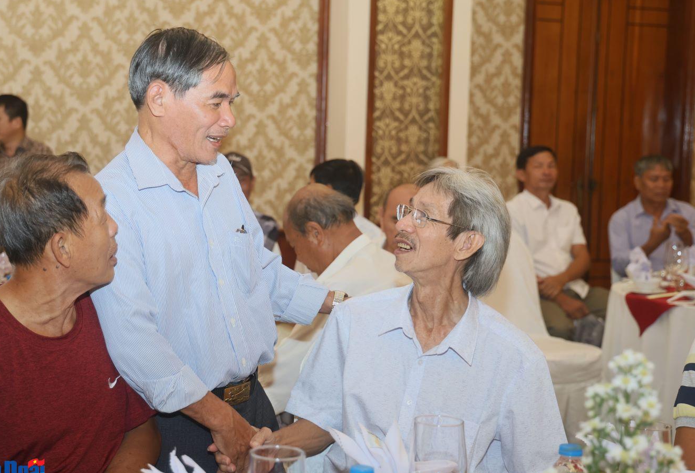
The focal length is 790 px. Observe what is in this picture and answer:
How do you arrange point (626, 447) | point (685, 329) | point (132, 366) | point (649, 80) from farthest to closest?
point (649, 80) > point (685, 329) > point (132, 366) > point (626, 447)

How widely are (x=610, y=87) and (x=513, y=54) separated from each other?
115 cm

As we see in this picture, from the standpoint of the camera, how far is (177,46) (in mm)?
1990

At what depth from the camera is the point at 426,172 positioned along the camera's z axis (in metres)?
2.17

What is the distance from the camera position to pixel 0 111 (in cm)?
551

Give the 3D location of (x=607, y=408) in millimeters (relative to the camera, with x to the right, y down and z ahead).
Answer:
(348, 231, 1063)

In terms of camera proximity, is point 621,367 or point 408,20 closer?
point 621,367

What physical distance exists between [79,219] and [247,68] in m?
4.81

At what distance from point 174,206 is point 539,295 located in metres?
4.25

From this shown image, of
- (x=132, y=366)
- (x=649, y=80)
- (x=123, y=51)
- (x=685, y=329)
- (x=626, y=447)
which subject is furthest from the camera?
(x=649, y=80)

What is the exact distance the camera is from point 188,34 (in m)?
2.02

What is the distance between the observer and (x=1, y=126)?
5533 mm

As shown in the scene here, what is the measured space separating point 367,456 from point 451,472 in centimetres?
17

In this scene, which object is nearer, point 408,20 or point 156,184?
point 156,184

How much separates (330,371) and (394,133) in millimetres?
4356

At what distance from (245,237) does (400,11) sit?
4.36 m

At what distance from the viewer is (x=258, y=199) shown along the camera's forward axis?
6442 mm

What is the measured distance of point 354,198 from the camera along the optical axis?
4478mm

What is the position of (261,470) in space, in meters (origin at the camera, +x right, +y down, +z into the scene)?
(-0.13, 0.36, 1.19)

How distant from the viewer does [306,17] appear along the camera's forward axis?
21.0 feet

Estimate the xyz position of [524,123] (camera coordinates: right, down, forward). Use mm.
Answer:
(1617, -1034, 7200)

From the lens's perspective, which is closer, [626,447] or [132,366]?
[626,447]

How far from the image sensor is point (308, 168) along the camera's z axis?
654 centimetres
